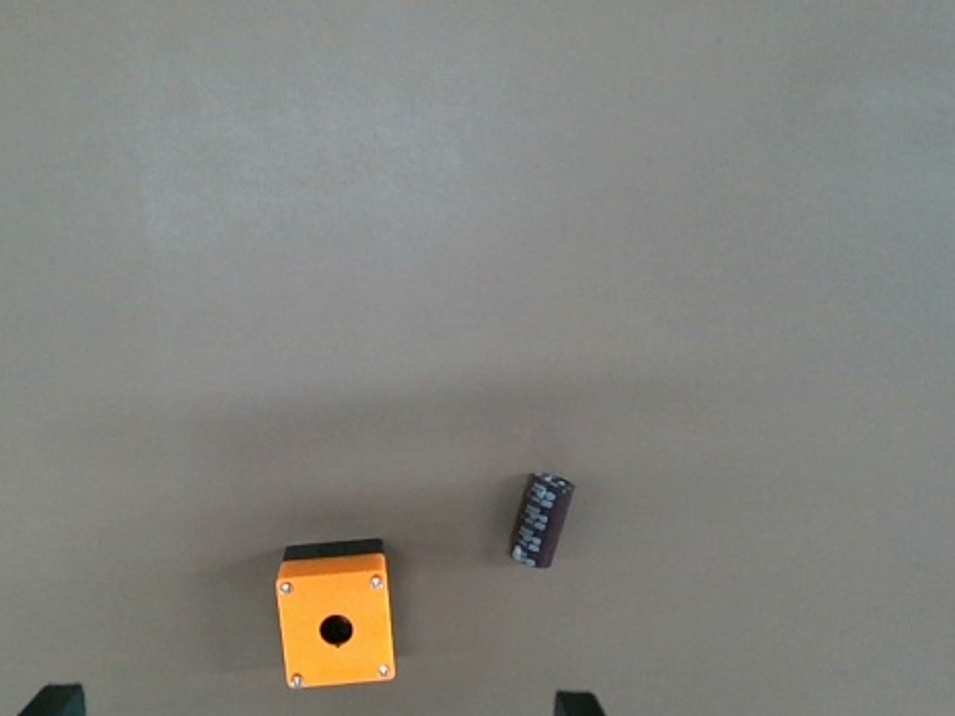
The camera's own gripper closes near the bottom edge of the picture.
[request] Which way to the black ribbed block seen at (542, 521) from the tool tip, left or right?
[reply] Right.
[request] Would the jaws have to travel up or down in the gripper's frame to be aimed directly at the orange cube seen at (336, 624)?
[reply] Down.
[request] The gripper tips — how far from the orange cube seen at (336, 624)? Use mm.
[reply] Approx. 375 mm.
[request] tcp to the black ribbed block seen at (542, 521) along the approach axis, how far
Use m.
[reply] Approx. 0.377 m.
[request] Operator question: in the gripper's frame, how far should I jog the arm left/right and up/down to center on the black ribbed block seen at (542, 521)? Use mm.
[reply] 125 mm right, 53 mm down.
